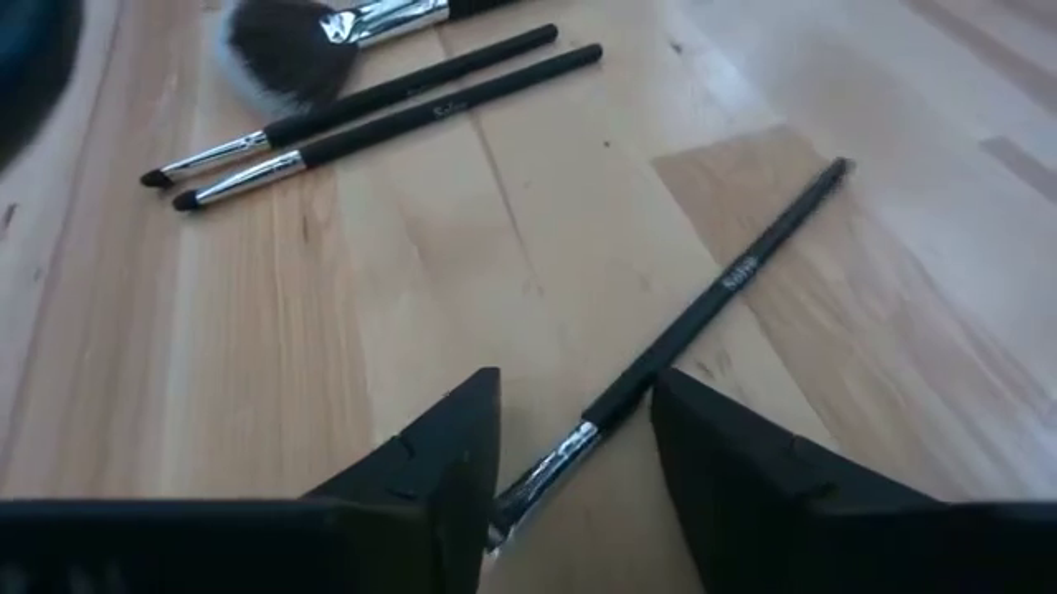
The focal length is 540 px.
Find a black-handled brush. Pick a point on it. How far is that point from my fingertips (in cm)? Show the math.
Where the fingertips would meet: at (581, 396), depth ≈ 11.0 cm
Black-handled brush: at (342, 142), depth ≈ 13.2 cm
Forward = object depth - fingertip depth = 13.2 - 11.0 = 2.2 cm
Right of the fingertips ≈ -5.7 cm
Down from the fingertips ≈ -5.9 cm
Total distance = √(forward² + right² + down²) = √(2.2² + (-5.7)² + (-5.9)²) = 8.5 cm
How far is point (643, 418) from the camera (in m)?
0.10
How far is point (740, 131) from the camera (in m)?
0.13
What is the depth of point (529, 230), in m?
0.12
